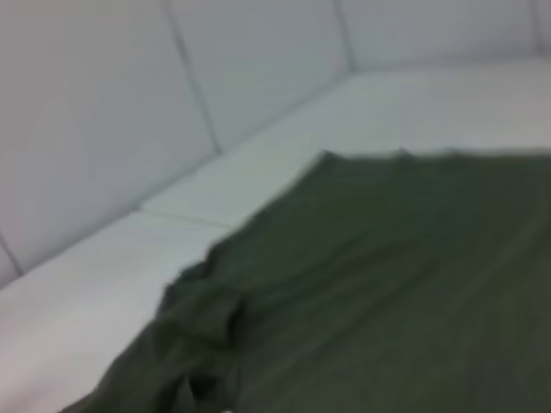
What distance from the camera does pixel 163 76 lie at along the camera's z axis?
1.035m

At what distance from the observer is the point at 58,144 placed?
0.936 m

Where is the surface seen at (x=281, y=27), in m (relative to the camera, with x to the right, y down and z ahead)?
(0.012, -0.331, 1.182)

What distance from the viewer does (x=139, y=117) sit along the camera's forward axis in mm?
1017

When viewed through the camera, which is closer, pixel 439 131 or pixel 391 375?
pixel 391 375

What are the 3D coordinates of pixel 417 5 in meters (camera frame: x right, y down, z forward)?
(0.251, -0.355, 1.135)

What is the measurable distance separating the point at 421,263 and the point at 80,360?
357 millimetres

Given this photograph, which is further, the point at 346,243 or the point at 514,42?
the point at 514,42

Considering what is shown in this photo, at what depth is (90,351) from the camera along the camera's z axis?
2.186 feet

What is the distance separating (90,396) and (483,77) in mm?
730

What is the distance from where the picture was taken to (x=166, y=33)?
102.6 cm

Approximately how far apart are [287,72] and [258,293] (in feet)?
2.185

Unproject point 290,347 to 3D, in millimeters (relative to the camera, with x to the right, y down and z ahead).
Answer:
(13, 121, 549)

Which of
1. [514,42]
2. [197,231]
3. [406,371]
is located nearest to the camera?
[406,371]

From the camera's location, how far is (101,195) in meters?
0.995

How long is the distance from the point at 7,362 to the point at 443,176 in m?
0.527

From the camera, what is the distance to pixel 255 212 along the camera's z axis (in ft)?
2.710

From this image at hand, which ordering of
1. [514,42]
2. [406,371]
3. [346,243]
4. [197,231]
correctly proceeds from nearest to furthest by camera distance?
[406,371], [346,243], [197,231], [514,42]

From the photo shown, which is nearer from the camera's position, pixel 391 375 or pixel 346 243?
pixel 391 375

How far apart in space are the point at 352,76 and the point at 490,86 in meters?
0.358

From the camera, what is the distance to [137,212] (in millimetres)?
982

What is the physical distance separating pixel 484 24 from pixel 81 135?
0.677 metres

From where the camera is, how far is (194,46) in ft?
3.491
